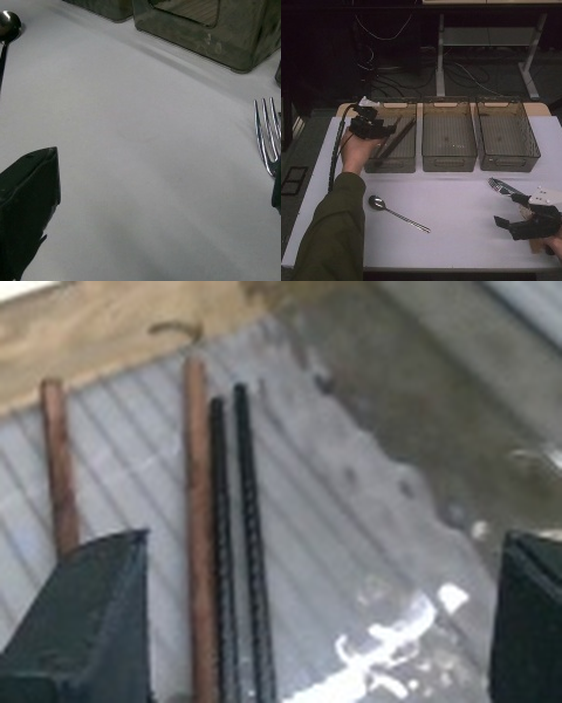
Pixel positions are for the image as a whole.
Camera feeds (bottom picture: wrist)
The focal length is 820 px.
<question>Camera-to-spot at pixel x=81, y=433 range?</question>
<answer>0.251 m</answer>
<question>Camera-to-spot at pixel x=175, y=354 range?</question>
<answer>0.275 m</answer>
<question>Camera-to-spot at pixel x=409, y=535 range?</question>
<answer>0.224 m</answer>
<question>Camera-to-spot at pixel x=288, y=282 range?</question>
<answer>0.236 m</answer>
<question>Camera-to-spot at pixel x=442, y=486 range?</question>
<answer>0.204 m</answer>
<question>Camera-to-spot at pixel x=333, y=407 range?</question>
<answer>0.231 m</answer>
